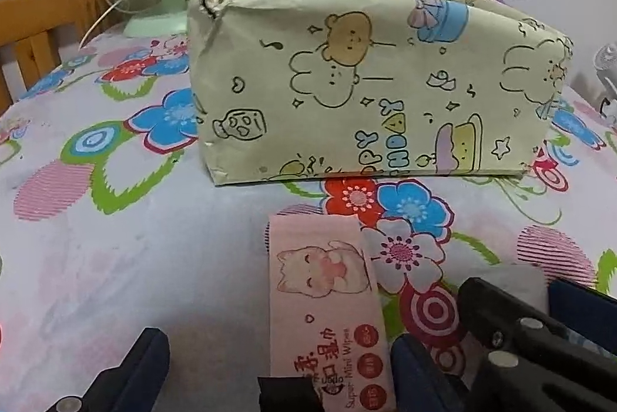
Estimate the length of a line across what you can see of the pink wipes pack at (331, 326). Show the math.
Real size ≈ 4.0 cm
Opposite edges: (270, 329), (385, 324)
Size in pixels = √((385 − 270)² + (329 − 324)²) = 115 px
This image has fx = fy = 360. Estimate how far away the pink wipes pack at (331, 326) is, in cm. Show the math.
Distance from the camera = focal length × real size / size in pixels = 360 × 4.0 / 115 = 12.5 cm
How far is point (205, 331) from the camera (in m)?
0.127
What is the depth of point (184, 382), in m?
0.113
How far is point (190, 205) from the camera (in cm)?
17.2
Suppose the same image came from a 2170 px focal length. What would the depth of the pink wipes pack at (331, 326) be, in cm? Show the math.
Distance from the camera = focal length × real size / size in pixels = 2170 × 4.0 / 115 = 75.5 cm
